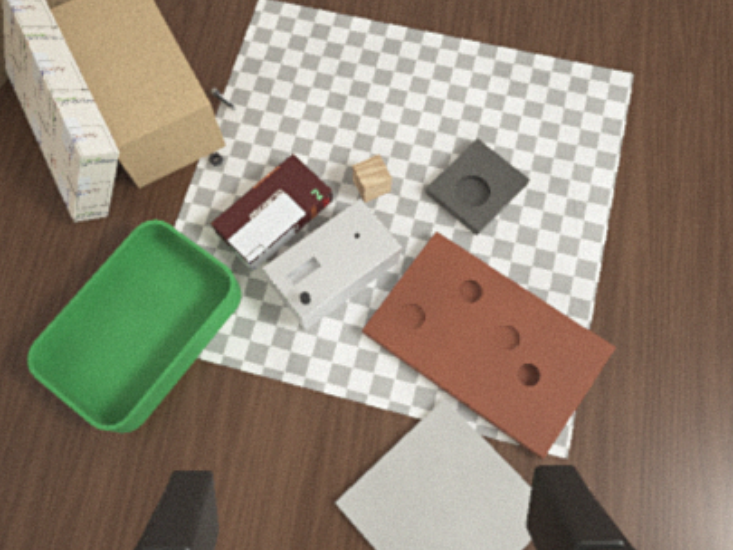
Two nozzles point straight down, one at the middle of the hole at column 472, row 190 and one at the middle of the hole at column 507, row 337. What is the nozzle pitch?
5 inches.
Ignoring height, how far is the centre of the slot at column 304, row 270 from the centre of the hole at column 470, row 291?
5 inches.
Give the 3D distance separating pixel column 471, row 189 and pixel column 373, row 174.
3 inches.
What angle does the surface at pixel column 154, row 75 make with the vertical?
90 degrees.
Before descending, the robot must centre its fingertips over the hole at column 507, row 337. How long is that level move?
6 inches.
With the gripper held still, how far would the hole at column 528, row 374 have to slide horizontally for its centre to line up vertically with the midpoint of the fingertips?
6 inches.
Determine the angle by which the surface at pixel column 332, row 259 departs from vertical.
90 degrees.
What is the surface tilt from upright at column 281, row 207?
90 degrees.
